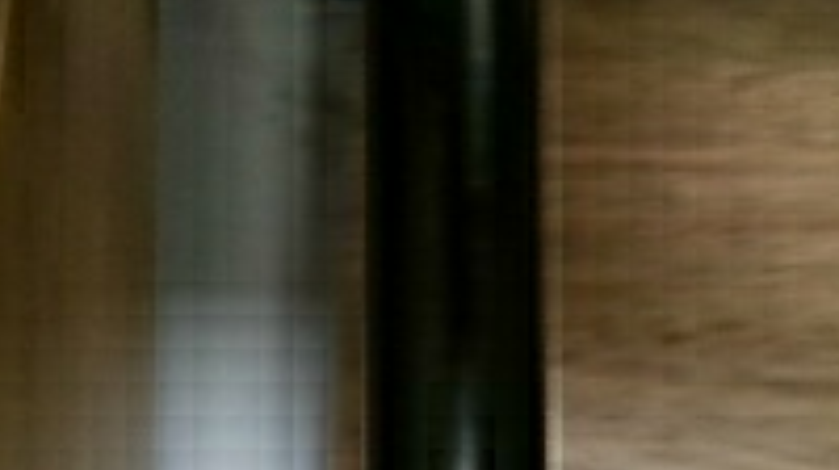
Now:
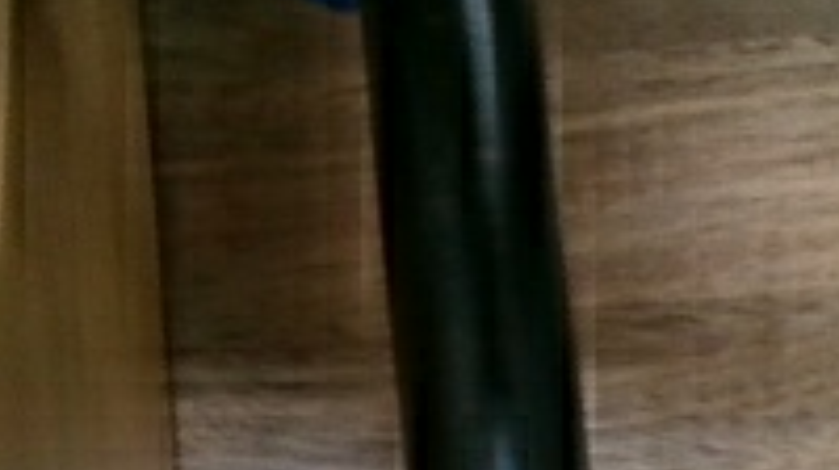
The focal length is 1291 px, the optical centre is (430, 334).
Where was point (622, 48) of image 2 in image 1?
out of view
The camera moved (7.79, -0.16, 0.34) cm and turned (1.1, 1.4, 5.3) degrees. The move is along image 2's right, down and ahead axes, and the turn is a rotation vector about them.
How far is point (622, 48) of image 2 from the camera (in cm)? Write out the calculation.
Same point in image 1: out of view, so can't triangulate
Depth by eye ≈ 22.5 cm
